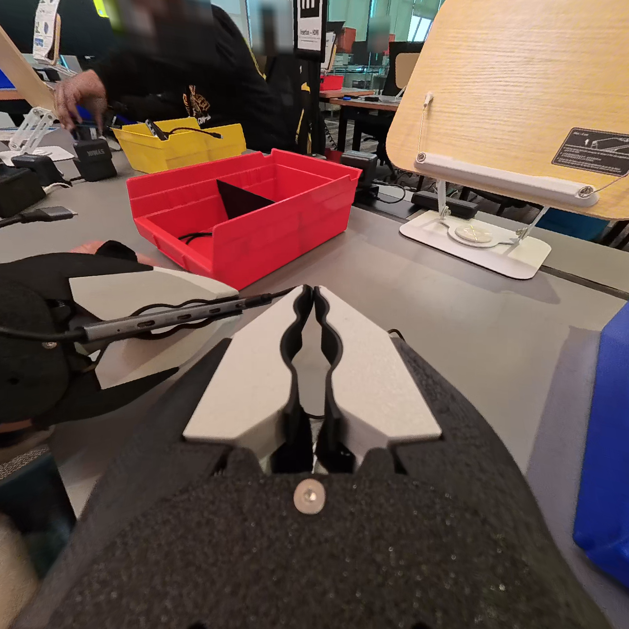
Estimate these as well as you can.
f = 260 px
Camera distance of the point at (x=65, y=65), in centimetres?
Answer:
Around 267.7 cm.
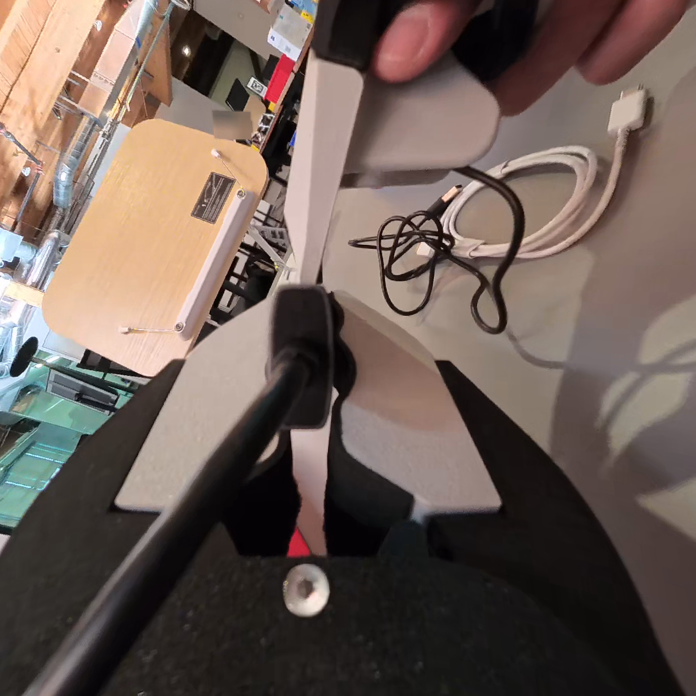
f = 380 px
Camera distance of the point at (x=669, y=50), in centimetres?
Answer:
Around 17.4 cm.
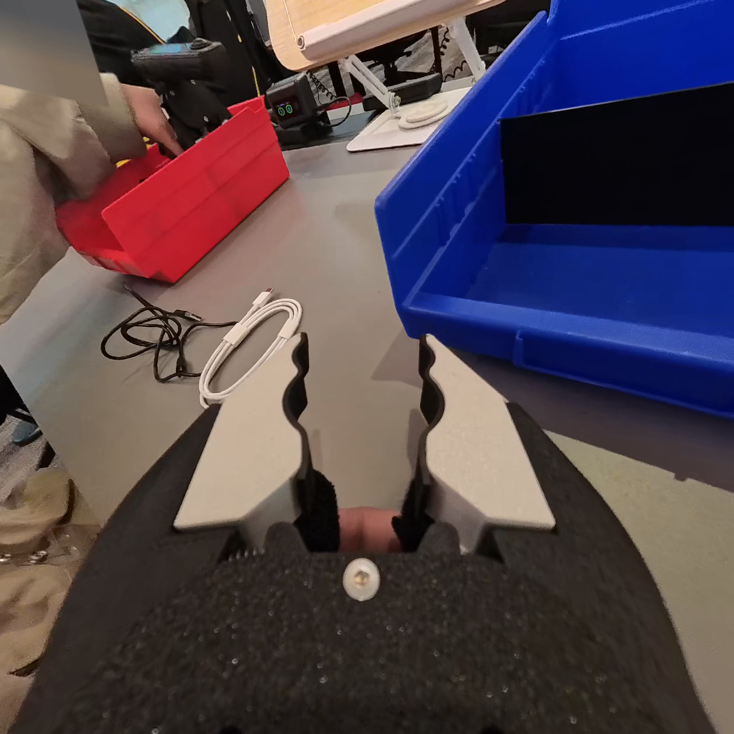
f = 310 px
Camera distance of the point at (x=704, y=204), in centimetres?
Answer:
Around 18.4 cm.
